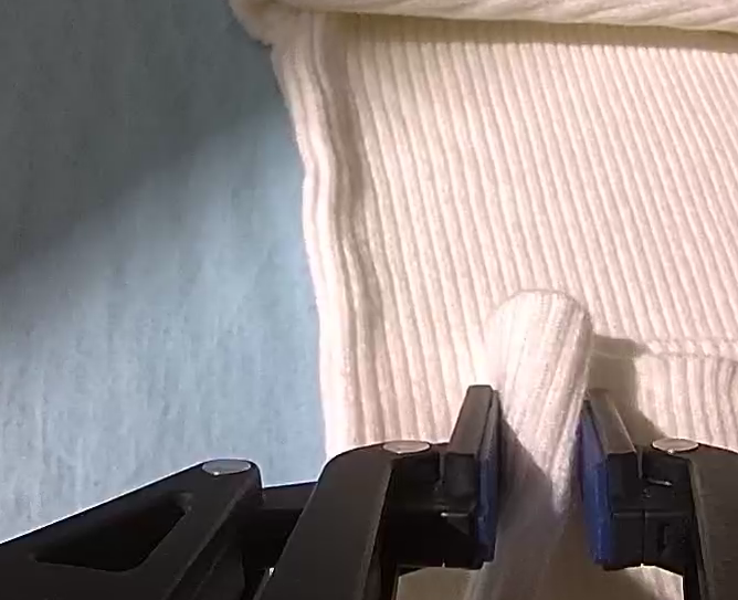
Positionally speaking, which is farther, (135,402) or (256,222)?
(256,222)

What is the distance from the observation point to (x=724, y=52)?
9.68 inches

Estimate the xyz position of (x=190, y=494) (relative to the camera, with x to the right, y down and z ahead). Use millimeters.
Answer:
(-21, 23, 95)

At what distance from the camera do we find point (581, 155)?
8.27 inches

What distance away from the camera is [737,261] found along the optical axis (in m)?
0.196

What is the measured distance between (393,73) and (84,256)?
0.094m

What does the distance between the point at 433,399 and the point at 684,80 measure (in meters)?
0.136

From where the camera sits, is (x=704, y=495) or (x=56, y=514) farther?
(x=56, y=514)

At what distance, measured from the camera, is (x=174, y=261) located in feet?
0.608

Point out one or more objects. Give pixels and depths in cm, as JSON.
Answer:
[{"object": "cream ribbed sweater", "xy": [642, 167], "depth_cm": 21.0}]

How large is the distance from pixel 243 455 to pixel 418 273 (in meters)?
0.055

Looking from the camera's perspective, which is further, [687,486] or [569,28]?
[569,28]

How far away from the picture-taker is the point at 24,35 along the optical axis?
0.220 m

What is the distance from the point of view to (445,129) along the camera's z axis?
0.209 metres

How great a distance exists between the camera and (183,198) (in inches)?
7.66

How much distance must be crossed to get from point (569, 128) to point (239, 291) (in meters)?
0.097

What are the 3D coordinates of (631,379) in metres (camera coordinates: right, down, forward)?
(0.056, 0.018, 0.175)

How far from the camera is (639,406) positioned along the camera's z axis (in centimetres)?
17.1
